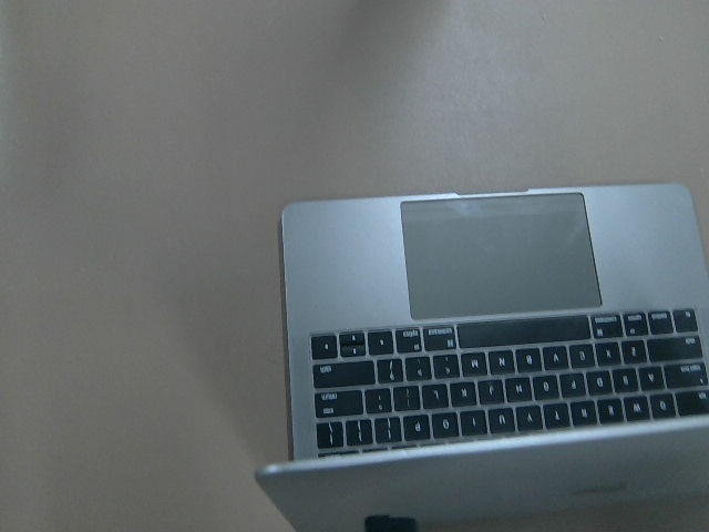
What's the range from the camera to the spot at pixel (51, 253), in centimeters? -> 35.7 cm
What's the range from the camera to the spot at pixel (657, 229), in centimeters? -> 37.8 cm
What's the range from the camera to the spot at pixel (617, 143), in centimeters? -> 40.0 cm
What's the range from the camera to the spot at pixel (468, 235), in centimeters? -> 36.8 cm
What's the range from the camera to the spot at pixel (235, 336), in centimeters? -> 35.3 cm
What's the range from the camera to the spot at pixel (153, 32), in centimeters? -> 39.4 cm
